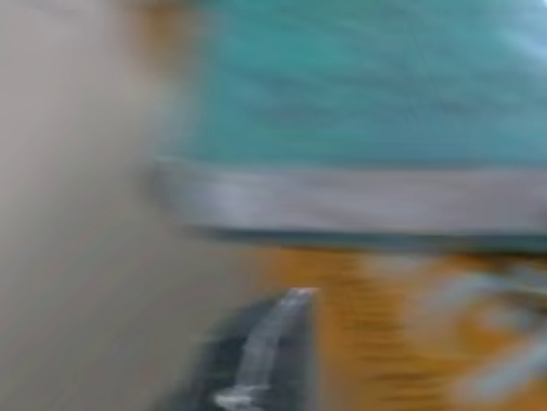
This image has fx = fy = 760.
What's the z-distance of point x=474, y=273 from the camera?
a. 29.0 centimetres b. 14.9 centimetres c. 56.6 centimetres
b
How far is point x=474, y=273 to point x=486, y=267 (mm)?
3 millimetres
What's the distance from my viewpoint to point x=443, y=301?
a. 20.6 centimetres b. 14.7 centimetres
b
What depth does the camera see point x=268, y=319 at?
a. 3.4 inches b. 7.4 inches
a
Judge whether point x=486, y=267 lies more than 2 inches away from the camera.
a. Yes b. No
a
